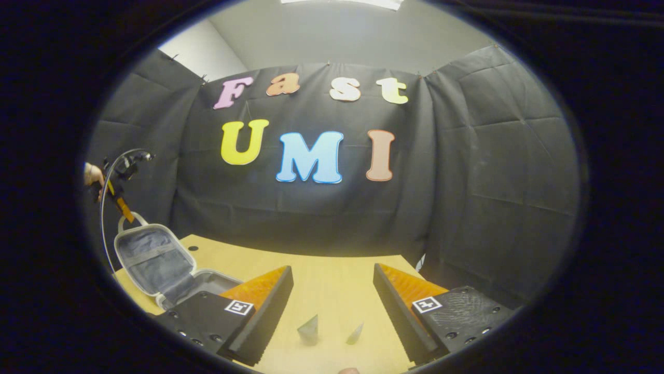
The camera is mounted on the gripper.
[INFO] point column 431, row 272 to the tabletop near column 332, row 270 straight line: 61 centimetres
[INFO] distance between point column 392, row 103 and point column 211, row 190: 125 centimetres
[INFO] the tabletop near column 332, row 270 camera distance: 57 centimetres
[INFO] nearer to lens (point column 431, row 272 / point column 392, row 103): Point column 431, row 272
[INFO] point column 211, row 190 z-depth: 80 centimetres
[INFO] straight-line distance point column 339, row 289 to point column 251, row 84: 139 centimetres
[INFO] lens-to-point column 339, row 289 distance: 46 centimetres
